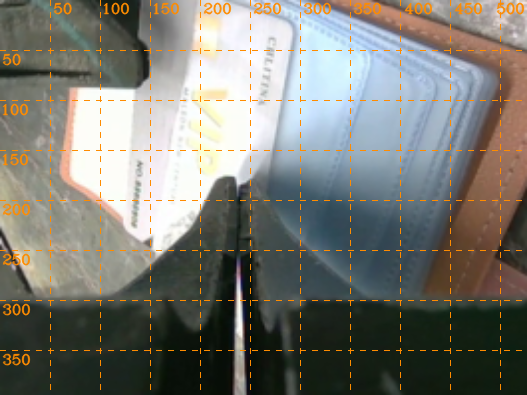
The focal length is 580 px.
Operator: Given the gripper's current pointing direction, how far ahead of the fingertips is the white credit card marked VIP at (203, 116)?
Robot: 0.02 m
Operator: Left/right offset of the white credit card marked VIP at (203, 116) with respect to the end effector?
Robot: 0.01 m to the left
